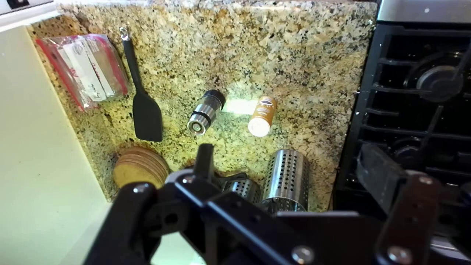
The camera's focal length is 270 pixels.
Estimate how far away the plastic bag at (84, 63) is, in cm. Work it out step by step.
Actual span ≈ 15.6 cm
Edge pixels: (61, 79), (112, 46)
Span in the image = √((112 − 61)² + (79 − 46)²) = 61 px
Depth = focal length × actual span / span in the image = 270 × 15.6 / 61 = 69.0 cm
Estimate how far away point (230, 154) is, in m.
0.832
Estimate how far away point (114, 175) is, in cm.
90.0
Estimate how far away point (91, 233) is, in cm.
88.0
